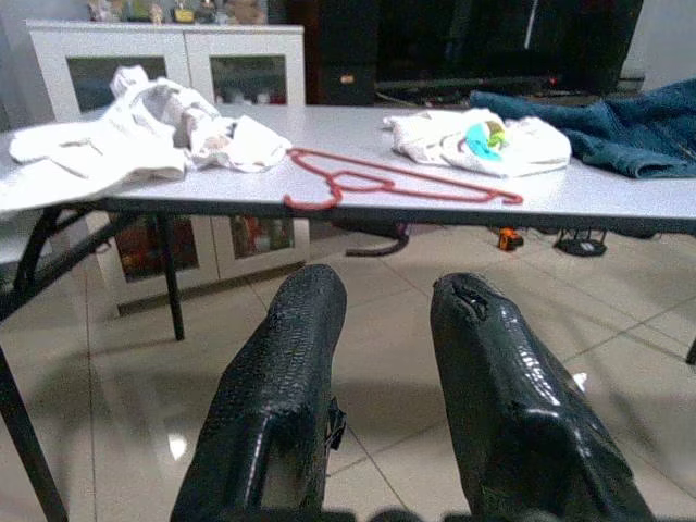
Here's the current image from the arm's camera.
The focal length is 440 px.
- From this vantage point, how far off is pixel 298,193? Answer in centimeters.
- I'd say 52.7 cm.
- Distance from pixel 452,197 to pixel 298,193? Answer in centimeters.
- 18.1 cm or so.
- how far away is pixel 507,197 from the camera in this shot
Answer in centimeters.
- Depth: 52.4 cm.
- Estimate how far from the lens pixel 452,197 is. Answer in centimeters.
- The camera is 51.2 cm from pixel 452,197.
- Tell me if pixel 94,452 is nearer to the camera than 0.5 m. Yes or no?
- no
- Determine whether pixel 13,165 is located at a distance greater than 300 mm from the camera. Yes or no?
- yes
